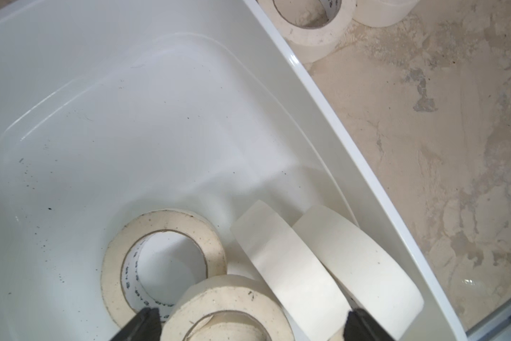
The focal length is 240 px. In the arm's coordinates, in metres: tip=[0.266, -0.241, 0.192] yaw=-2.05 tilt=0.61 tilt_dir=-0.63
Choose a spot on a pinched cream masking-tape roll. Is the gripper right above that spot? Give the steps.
Pinched cream masking-tape roll: at (227, 294)
Spot straight below the gripper: (240, 255)
Error right in the image ≈ -0.014 m
Error up in the image ≈ -0.016 m
Image right, in the arm's axes = (cos(yaw), sin(yaw)) = (cos(-2.05), sin(-2.05)) = (-0.461, -0.887)
Image up, in the arm's axes = (-sin(yaw), cos(yaw)) = (0.887, -0.461)
Move = error right · image right + error up · image up = -0.014 · (-0.461, -0.887) + (-0.016) · (0.887, -0.461) = (-0.008, 0.020) m
New position = tip + move = (0.266, -0.241) + (-0.008, 0.020) = (0.258, -0.221) m
Distance to move = √((-0.008)² + 0.020²) = 0.022 m
Lined up (within 0.02 m)? 0.022 ≥ 0.02, so no
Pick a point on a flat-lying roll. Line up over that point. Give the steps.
Flat-lying roll: at (384, 5)
Spot straight below the gripper: (240, 255)
Error right in the image ≈ 0.162 m
Error up in the image ≈ 0.262 m
Image right, in the arm's axes = (cos(yaw), sin(yaw)) = (cos(-2.05), sin(-2.05)) = (-0.461, -0.887)
Image up, in the arm's axes = (-sin(yaw), cos(yaw)) = (0.887, -0.461)
Move = error right · image right + error up · image up = 0.162 · (-0.461, -0.887) + 0.262 · (0.887, -0.461) = (0.158, -0.264) m
New position = tip + move = (0.266, -0.241) + (0.158, -0.264) = (0.424, -0.505) m
Distance to move = √(0.158² + (-0.264)²) = 0.308 m
Lined up before moving (within 0.02 m)? 0.308 ≥ 0.02, so no
